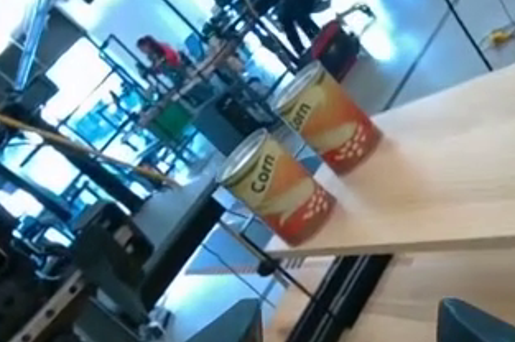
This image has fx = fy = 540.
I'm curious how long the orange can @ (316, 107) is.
Approximately 102mm
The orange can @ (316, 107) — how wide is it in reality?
Approximately 60mm
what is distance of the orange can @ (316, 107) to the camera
Approximately 517mm
